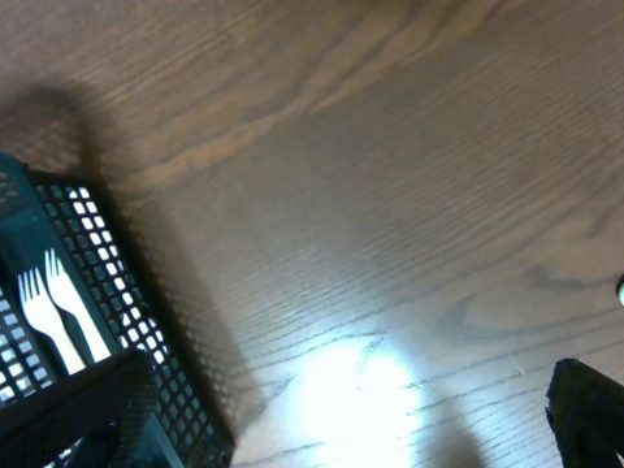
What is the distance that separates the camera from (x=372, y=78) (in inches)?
12.25

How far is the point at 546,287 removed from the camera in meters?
0.312

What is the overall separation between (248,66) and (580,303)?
0.314m

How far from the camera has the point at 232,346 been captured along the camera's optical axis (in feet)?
1.168

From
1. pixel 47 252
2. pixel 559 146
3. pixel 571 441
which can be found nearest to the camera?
pixel 571 441

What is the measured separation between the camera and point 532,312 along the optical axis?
1.039ft

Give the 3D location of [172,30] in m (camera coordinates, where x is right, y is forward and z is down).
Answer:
(-0.105, 0.328, -0.155)

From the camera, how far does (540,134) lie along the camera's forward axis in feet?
0.979

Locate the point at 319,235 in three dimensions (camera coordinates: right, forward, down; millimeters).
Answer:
(6, 333, 2)

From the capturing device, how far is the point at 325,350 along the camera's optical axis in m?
0.345

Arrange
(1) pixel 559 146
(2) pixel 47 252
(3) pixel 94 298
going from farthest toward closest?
(2) pixel 47 252, (1) pixel 559 146, (3) pixel 94 298

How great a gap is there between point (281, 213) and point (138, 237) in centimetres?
11.9

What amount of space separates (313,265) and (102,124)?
0.660 feet

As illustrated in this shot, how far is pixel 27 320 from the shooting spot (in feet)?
1.195

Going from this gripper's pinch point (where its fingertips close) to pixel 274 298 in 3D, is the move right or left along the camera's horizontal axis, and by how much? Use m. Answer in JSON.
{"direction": "left", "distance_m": 0.037}

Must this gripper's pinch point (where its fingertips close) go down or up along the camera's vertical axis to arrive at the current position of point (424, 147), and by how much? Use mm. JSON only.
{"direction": "up", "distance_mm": 100}

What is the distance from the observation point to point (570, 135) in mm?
295

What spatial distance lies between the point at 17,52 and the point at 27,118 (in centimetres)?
5.1

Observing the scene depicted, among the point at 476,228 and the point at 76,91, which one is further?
the point at 76,91

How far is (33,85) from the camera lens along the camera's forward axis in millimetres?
350

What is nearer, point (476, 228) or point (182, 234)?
point (476, 228)

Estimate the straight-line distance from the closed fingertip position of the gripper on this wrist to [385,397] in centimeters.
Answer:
27.3

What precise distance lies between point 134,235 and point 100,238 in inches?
1.41

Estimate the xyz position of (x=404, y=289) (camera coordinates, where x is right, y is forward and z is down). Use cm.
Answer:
(7.4, 32.9, 4.4)

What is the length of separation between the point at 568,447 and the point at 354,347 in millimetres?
263

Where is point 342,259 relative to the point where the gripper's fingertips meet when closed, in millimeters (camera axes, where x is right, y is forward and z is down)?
(17, 238, -14)
